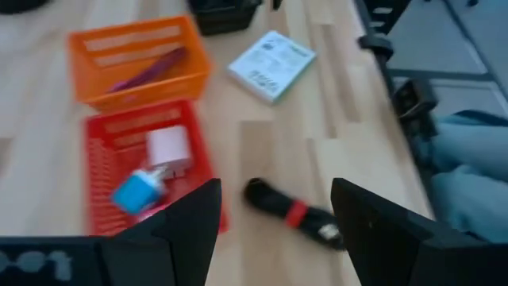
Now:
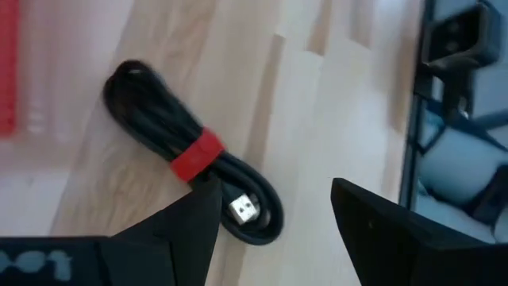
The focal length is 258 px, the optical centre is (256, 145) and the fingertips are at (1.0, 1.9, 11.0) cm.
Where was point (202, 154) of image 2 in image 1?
[298, 209]
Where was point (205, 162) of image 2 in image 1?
[301, 212]
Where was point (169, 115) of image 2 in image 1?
[275, 197]
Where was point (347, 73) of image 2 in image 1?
[356, 141]
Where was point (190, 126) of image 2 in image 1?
[285, 199]
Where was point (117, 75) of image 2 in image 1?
[247, 186]
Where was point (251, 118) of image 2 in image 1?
[313, 184]
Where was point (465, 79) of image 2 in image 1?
[426, 117]
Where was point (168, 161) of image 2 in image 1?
[283, 219]
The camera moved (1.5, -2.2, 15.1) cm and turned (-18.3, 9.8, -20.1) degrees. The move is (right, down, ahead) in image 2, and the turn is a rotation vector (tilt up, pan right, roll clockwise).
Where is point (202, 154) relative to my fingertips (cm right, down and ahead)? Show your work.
In image 1: (298, 209)
Lens distortion: small
With the camera's turn undone = (298, 209) rotated by (18.3, -9.8, 20.1) degrees = (244, 129)
Parallax in x = 244 - 202 = 42 px
Pixels from centre = 244 - 256 = -12 px
Depth = (focal length * move right - pixels from centre * move ahead) / parallax = (258 * 1.5 - (-12) * 15.1) / 42 = (387 - (-181.2)) / 42 = 568.2 / 42 = 13.5 cm
Right of the camera = (x - centre x) * depth / focal length = (202 - 256) * 13.5 / 258 = -2.8 cm
Down from the camera = (y - centre y) * depth / focal length = (154 - 145) * 13.5 / 258 = 0.5 cm
From the fingertips = (right, down, depth) - fingertips = (-2.8, 0.5, 13.5) - (1.0, 1.9, 11.0) = (-3.8, -1.4, 2.5) cm
Would the fingertips close on that exact spot? no
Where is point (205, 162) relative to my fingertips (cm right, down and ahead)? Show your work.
In image 1: (301, 212)
Lens distortion: small
With the camera's turn undone = (301, 212) rotated by (18.3, -9.8, 20.1) degrees = (246, 133)
Parallax in x = 246 - 205 = 41 px
Pixels from centre = 246 - 256 = -10 px
Depth = (focal length * move right - pixels from centre * move ahead) / parallax = (258 * 1.5 - (-10) * 15.1) / 41 = (387 - (-151)) / 41 = 538 / 41 = 13.1 cm
Right of the camera = (x - centre x) * depth / focal length = (205 - 256) * 13.1 / 258 = -2.6 cm
Down from the camera = (y - centre y) * depth / focal length = (162 - 145) * 13.1 / 258 = 0.9 cm
From the fingertips = (right, down, depth) - fingertips = (-2.6, 0.9, 13.1) - (1.0, 1.9, 11.0) = (-3.6, -1.0, 2.1) cm
Would the fingertips close on that exact spot? no
